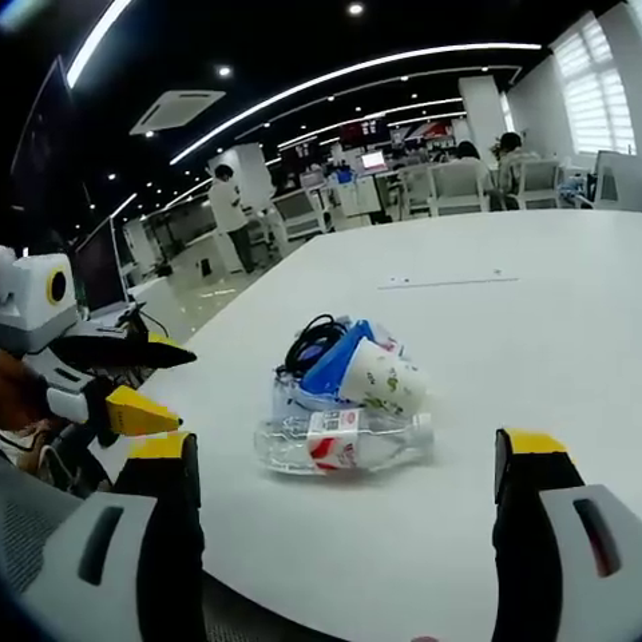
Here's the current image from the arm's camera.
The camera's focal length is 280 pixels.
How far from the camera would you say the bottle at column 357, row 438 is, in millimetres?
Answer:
In camera coordinates, the bottle at column 357, row 438 has a depth of 234 millimetres.
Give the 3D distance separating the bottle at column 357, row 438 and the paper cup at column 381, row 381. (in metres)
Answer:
Straight-line distance, the bottle at column 357, row 438 to the paper cup at column 381, row 381: 0.061 metres.
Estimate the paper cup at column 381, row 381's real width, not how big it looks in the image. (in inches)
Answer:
Side to side, the width of the paper cup at column 381, row 381 is about 2.2 inches.
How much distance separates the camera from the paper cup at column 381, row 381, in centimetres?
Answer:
The paper cup at column 381, row 381 lies at roughly 26.8 centimetres from the camera.
